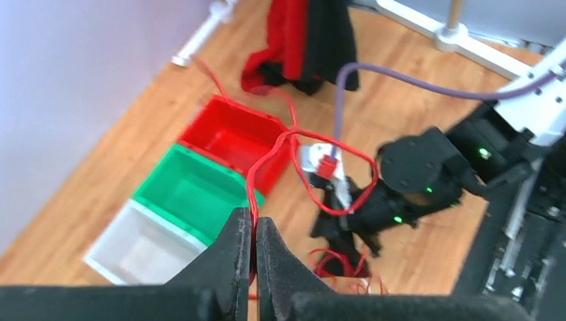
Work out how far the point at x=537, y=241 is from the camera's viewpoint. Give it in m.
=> around 0.616 m
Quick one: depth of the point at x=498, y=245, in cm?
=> around 62.3 cm
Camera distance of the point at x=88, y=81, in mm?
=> around 744 mm
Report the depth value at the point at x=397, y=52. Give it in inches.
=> around 33.2 in
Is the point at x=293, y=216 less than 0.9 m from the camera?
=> yes
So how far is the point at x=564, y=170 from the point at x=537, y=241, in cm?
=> around 11.8 cm
